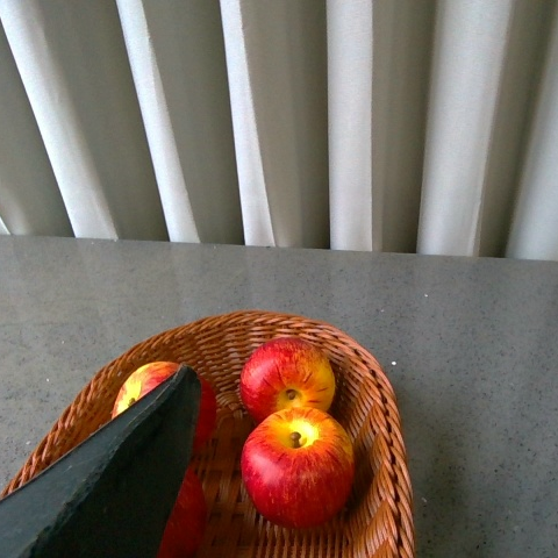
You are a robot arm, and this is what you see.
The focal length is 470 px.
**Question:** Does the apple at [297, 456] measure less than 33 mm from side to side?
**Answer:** No.

